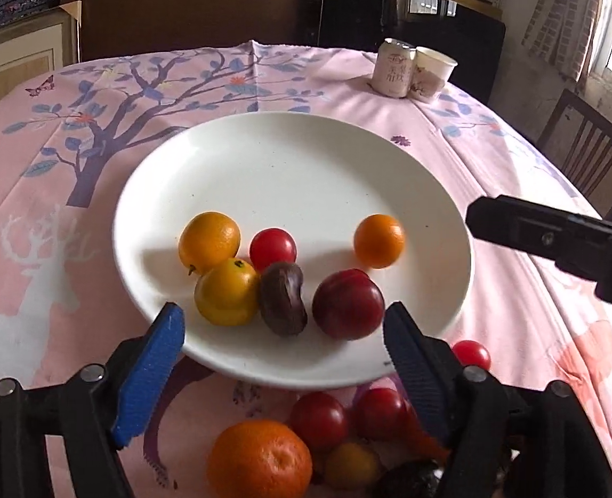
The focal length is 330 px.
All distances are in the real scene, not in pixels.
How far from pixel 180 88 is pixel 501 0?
174.1cm

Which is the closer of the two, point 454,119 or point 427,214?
point 427,214

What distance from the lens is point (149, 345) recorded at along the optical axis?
0.281 feet

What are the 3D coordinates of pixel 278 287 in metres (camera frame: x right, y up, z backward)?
(-0.014, -0.019, -0.165)

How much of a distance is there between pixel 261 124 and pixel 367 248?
0.166 metres

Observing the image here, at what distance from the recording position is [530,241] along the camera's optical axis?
111 millimetres

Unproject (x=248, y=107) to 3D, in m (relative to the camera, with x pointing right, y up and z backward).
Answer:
(-0.072, 0.179, -0.384)

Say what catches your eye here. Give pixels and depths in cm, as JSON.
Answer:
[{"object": "red fruit", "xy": [273, 248], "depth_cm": 19.7}, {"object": "drink can", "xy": [394, 68], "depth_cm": 44.9}, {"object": "lone orange", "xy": [379, 240], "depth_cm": 21.1}, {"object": "paper cup", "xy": [434, 73], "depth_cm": 45.4}, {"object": "dark purple fruit", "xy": [282, 299], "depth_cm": 16.4}]

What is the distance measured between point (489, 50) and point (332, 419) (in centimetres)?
169.9

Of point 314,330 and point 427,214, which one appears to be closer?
point 314,330

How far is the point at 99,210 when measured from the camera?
231mm

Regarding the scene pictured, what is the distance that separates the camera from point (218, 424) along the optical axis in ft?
0.503

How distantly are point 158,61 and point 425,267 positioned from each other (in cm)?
52.4

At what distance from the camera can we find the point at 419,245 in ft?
0.829

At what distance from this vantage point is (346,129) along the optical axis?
1.003 feet

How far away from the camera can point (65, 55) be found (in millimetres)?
734

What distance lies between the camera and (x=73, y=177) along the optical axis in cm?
25.0
